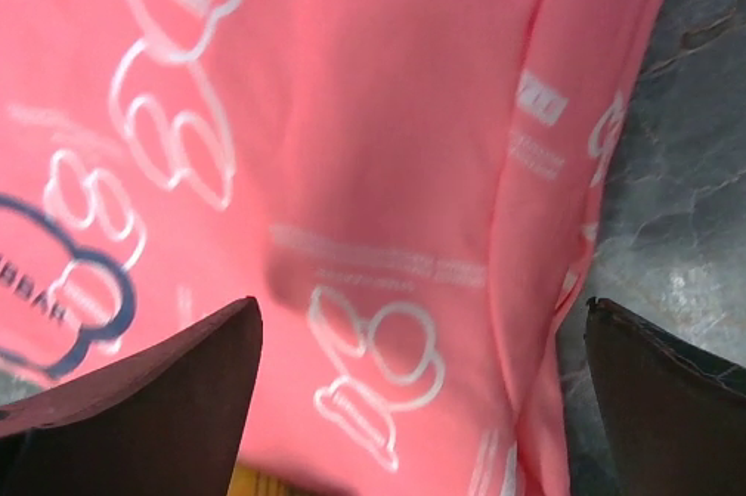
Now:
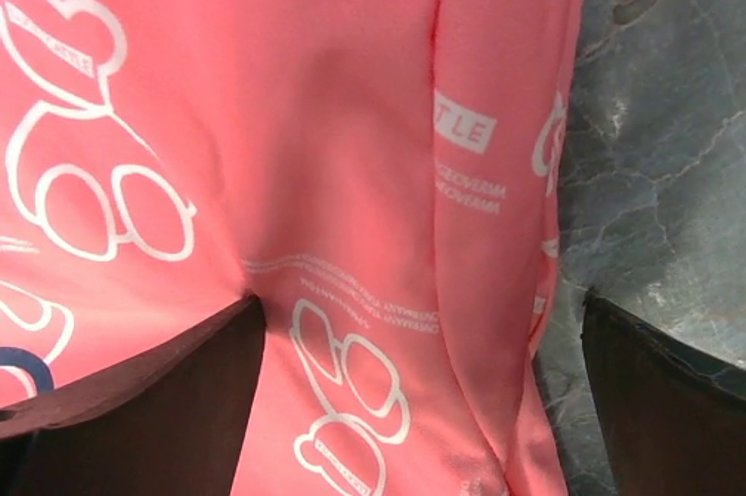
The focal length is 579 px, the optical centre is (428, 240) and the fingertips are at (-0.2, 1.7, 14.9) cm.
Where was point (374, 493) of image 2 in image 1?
[388, 443]
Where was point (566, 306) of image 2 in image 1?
[596, 291]
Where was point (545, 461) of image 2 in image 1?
[553, 423]
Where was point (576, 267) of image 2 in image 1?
[612, 257]
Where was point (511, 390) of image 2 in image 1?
[536, 350]
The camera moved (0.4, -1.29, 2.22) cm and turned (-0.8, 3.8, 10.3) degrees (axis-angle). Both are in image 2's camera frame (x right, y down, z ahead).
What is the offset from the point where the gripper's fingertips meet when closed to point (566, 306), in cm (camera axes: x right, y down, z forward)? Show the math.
Match in image 1: (596, 291)
Lens distortion: small
Corrected for the turn = (596, 291) rotated by (0.8, -3.8, -10.3) degrees = (561, 255)
Parallax in y = 255 - 306 = -51 px
Pixels from centre = 255 - 240 = 15 px
Depth = (focal length * move down - pixels from centre * move ahead) / parallax = (579 * (-1.29) - 15 * 2.22) / (-51) = (-746.91 - 33.3) / (-51) = -780.21 / (-51) = 15.3 cm
Right of the camera = (x - centre x) * depth / focal length = (566 - 428) * 15.3 / 579 = 3.6 cm
Down from the camera = (y - centre y) * depth / focal length = (306 - 240) * 15.3 / 579 = 1.7 cm
From the fingertips = (right, down, depth) - fingertips = (3.6, 1.7, 15.3) - (-0.2, 1.7, 14.9) = (3.8, 0.0, 0.4) cm
Between the fingers? maybe
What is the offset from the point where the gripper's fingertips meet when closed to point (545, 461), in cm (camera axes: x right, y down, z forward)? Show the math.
Match in image 1: (553, 423)
Lens distortion: small
Corrected for the turn = (553, 423) rotated by (0.8, -3.8, -10.3) degrees = (542, 390)
Parallax in y = 390 - 461 = -71 px
Pixels from centre = 390 - 240 = 150 px
Depth = (focal length * move down - pixels from centre * move ahead) / parallax = (579 * (-1.29) - 150 * 2.22) / (-71) = (-746.91 - 333) / (-71) = -1079.91 / (-71) = 15.2 cm
Right of the camera = (x - centre x) * depth / focal length = (545 - 428) * 15.2 / 579 = 3.1 cm
Down from the camera = (y - centre y) * depth / focal length = (461 - 240) * 15.2 / 579 = 5.8 cm
From the fingertips = (right, down, depth) - fingertips = (3.1, 5.8, 15.2) - (-0.2, 1.7, 14.9) = (3.3, 4.1, 0.3) cm
Between the fingers? no
